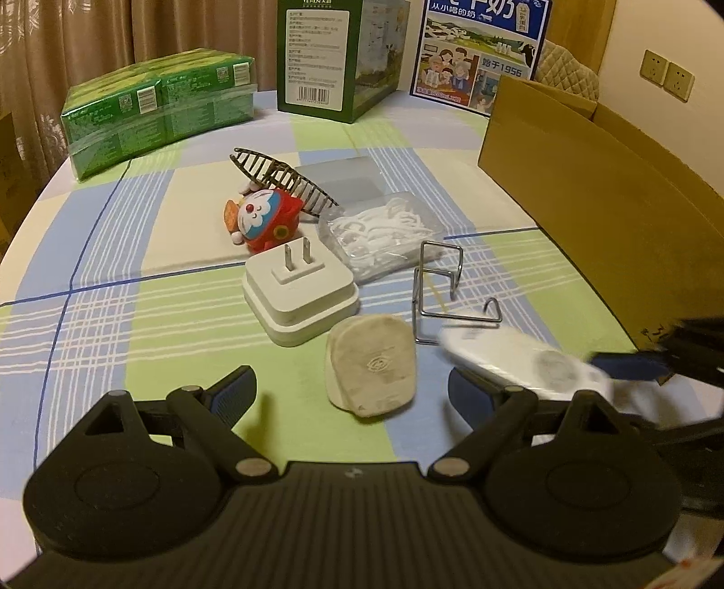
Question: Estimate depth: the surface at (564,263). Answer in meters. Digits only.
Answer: 0.277

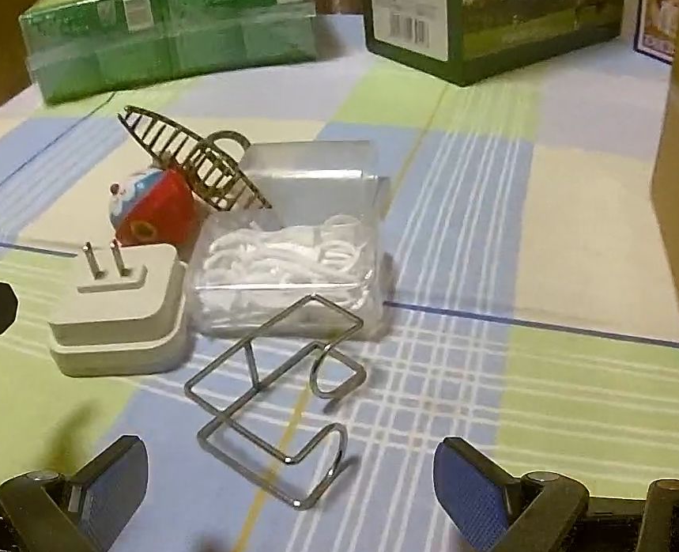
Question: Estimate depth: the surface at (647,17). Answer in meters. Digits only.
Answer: 0.487

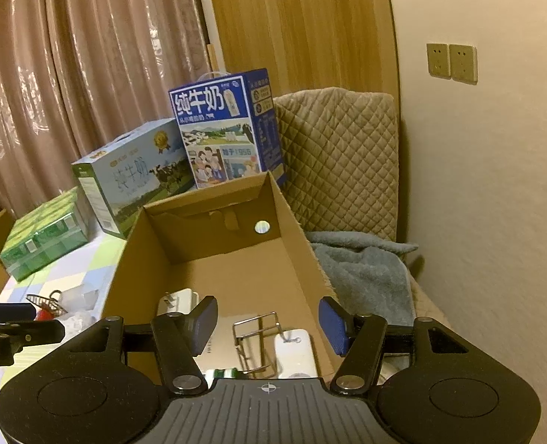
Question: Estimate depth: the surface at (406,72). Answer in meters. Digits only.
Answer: 0.649

